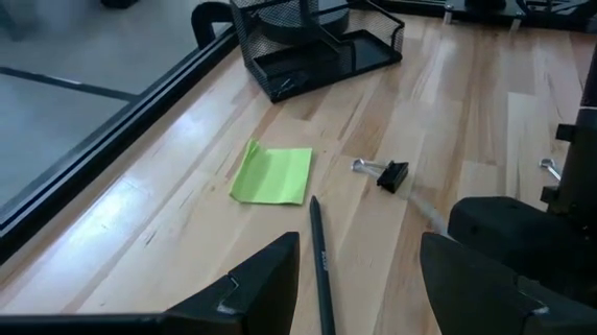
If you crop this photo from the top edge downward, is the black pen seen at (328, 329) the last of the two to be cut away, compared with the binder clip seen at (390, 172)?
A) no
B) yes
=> B
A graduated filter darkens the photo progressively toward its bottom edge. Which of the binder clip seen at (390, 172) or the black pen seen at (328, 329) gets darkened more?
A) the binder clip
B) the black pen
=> B
